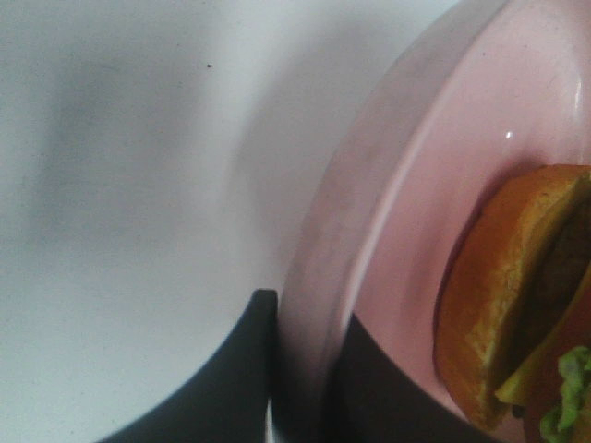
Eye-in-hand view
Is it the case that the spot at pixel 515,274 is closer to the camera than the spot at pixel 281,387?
nope
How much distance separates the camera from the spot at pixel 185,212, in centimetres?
The camera is 16.2 cm from the spot at pixel 185,212.
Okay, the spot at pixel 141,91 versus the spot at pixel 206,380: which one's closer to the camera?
That's the spot at pixel 206,380.
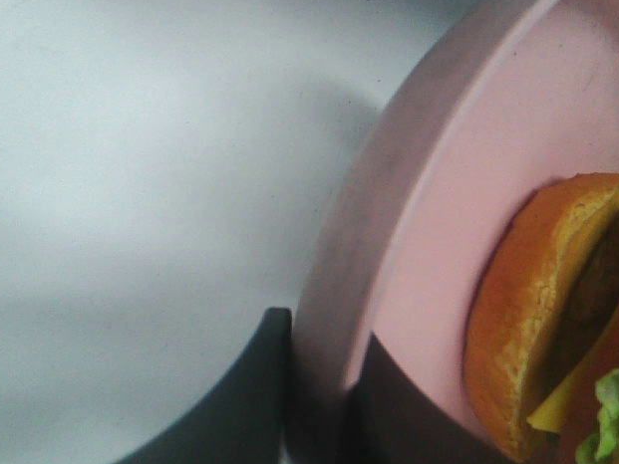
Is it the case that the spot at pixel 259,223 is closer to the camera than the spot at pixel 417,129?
nope
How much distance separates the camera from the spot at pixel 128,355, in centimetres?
The camera is 20.8 cm from the spot at pixel 128,355.
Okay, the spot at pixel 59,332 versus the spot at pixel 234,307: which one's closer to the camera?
That's the spot at pixel 59,332.
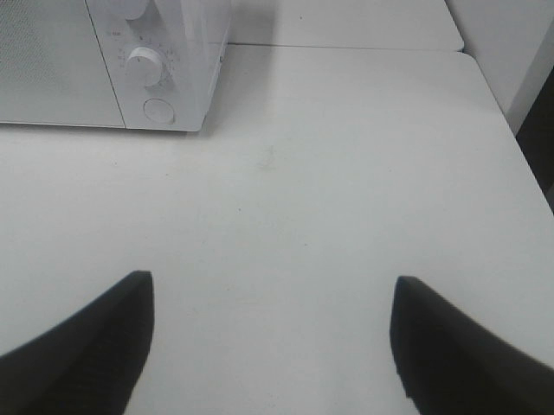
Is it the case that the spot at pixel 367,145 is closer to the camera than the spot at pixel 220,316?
nope
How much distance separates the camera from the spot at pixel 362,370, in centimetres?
The camera is 34.5 cm from the spot at pixel 362,370.
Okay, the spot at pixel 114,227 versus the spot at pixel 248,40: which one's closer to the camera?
That's the spot at pixel 114,227.
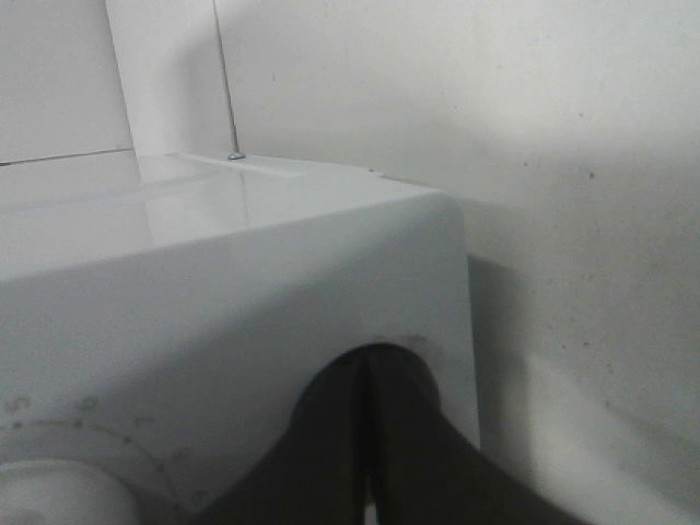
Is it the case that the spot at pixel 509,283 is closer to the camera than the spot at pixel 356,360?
nope
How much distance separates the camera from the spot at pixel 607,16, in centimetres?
The camera is 9.9 cm from the spot at pixel 607,16.
